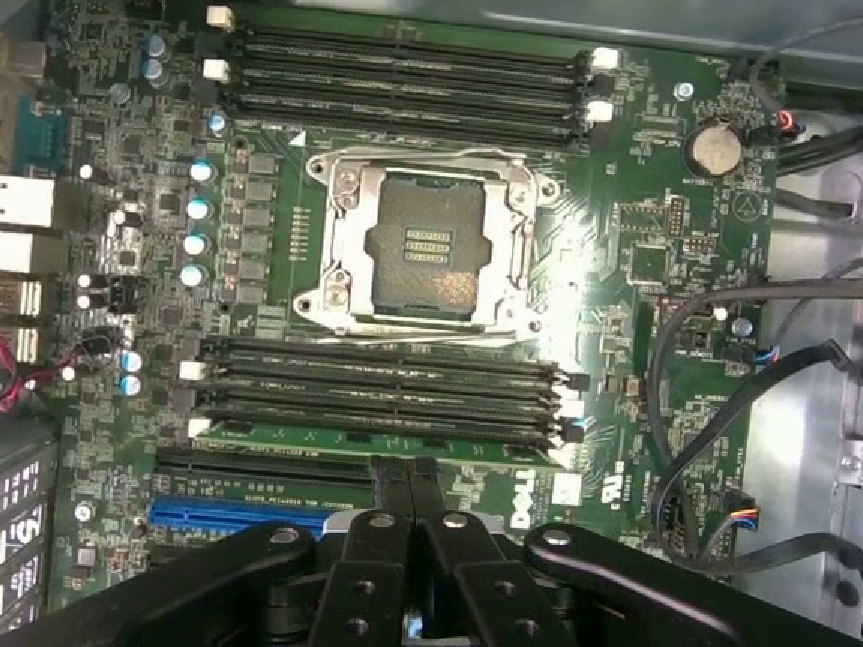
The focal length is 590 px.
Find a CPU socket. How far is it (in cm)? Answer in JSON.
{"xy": [428, 237], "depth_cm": 23.9}
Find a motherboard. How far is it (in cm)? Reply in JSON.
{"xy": [363, 237], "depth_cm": 23.5}
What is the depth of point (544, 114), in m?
0.238
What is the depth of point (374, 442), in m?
0.233
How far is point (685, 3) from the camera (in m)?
0.213
